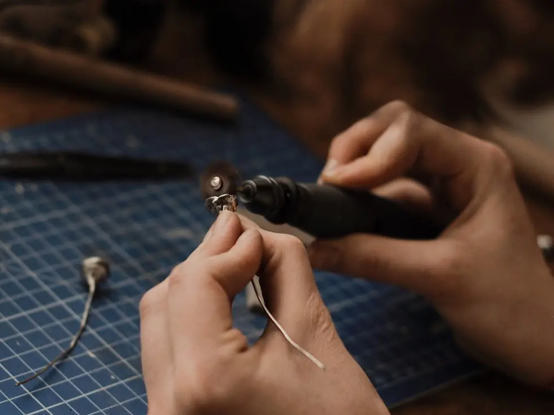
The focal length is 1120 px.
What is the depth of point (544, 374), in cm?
49.0
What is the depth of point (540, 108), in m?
0.635
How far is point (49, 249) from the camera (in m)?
0.529
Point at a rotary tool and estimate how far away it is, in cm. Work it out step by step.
Position in the image: (318, 206)
Edges: (201, 180), (442, 230)
Apparent span = sqrt((442 - 201)**2 + (230 - 180)**2) = 246 px
Actual span ~ 10.2 cm
Distance = focal length * actual span / apparent span = 1120 * 10.2 / 246 = 46.4 cm
